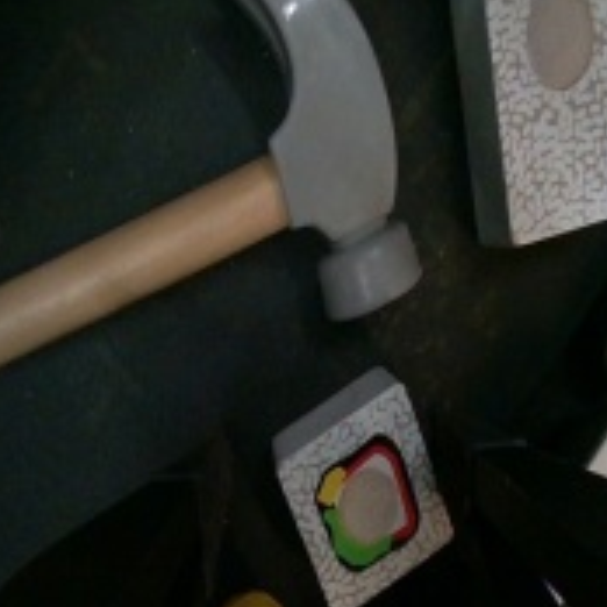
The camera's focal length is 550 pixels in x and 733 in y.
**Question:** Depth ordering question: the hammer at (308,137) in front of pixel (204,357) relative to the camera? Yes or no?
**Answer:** Yes

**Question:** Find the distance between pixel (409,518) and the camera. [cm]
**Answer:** Roughly 13.9 centimeters

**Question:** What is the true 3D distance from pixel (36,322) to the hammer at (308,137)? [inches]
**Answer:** Roughly 2.9 inches

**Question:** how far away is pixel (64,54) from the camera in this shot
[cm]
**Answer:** Roughly 14.5 centimeters

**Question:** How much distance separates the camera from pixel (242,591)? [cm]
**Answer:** Roughly 15.8 centimeters

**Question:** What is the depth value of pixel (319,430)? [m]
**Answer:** Roughly 0.141 meters

